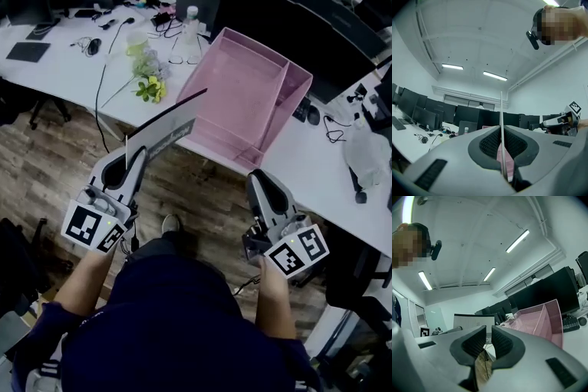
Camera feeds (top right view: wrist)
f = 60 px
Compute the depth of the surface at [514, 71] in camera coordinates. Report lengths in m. The depth is 2.659 m.
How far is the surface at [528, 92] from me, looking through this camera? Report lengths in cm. I'd say 232.3 cm.
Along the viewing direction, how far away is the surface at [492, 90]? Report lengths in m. Its depth is about 3.741 m.
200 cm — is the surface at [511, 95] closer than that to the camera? Nope
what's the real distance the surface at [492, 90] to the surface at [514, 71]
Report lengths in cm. Somewhere around 174.7 cm.
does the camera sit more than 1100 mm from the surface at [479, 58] Yep
